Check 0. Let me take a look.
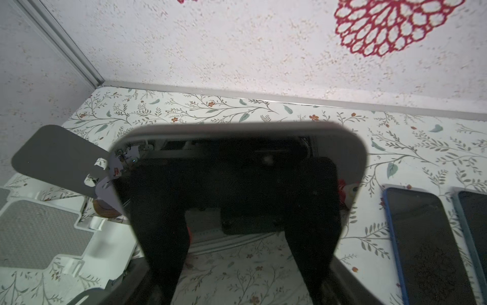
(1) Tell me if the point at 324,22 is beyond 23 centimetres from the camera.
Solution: Yes
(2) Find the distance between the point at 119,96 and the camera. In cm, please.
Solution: 47.0 centimetres
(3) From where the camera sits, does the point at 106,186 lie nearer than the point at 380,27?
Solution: Yes
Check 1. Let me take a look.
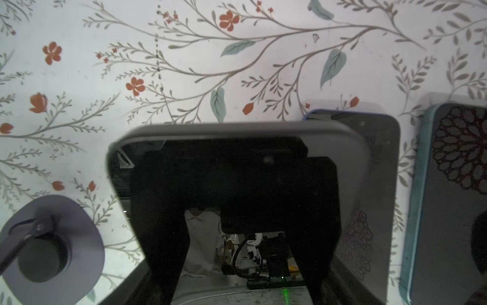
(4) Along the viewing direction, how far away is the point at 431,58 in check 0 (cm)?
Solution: 30.7 centimetres
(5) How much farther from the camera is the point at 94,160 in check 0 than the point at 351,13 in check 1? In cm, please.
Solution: 12.2 centimetres
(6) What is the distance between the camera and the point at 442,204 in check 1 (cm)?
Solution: 12.6 centimetres
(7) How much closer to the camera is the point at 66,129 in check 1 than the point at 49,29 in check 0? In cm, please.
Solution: 28.4 centimetres
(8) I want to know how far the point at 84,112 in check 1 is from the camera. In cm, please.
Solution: 13.8 centimetres
